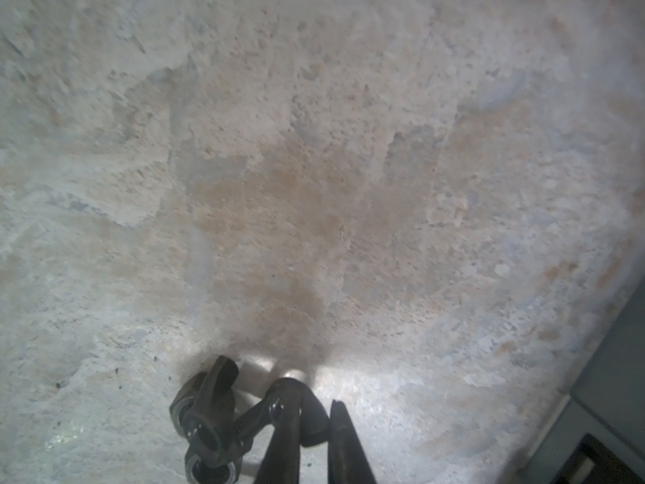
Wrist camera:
In this image, the depth of the spot at pixel (x=250, y=159) is roughly 9.0cm.
Relative to the camera, the spot at pixel (x=592, y=30) sits at a depth of 9.0cm.
The estimated depth of the spot at pixel (x=6, y=413) from the camera is 10.2cm.
The depth at the spot at pixel (x=618, y=465) is 9.1cm.
By my estimate, the spot at pixel (x=378, y=163) is 9.3cm from the camera.
